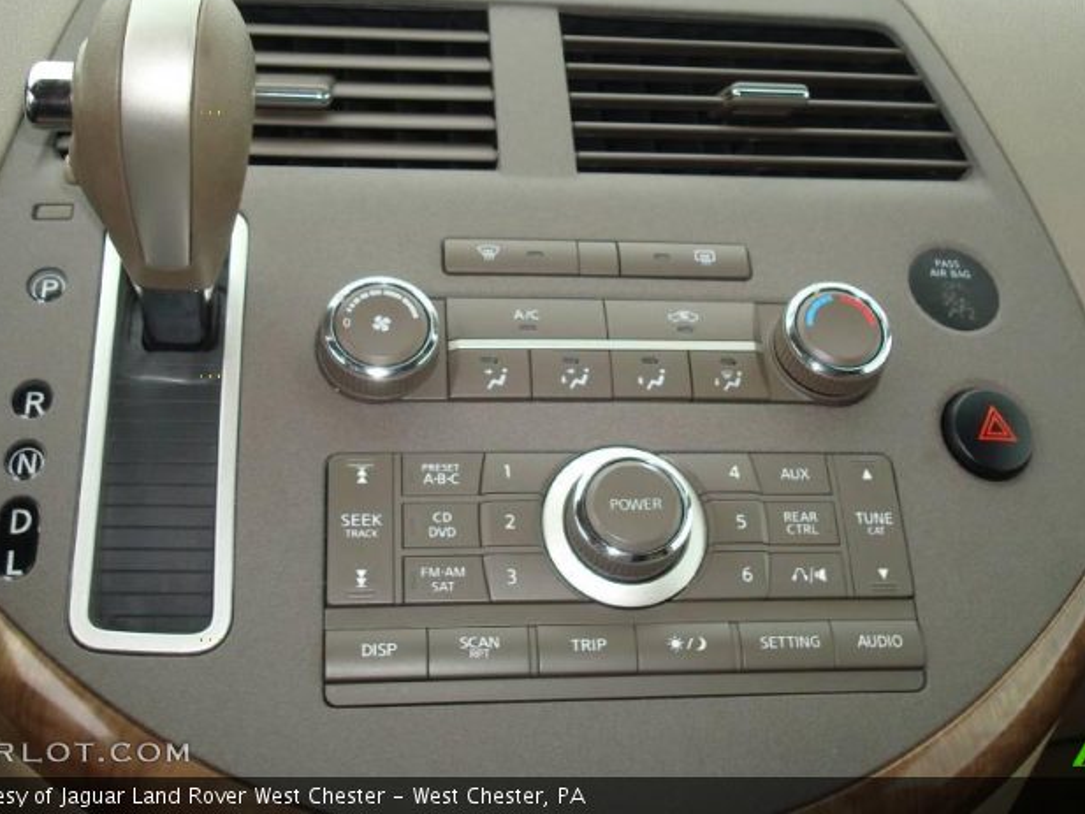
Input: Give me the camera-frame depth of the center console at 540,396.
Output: 69.7 cm or so.
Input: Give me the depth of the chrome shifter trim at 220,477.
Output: 67.4 cm or so.
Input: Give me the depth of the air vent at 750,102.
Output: 78.7 cm or so.
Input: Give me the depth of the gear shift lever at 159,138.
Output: 60.3 cm or so.
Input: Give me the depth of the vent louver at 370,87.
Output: 76.7 cm or so.
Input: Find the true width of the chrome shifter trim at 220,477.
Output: 5.3 cm wide.
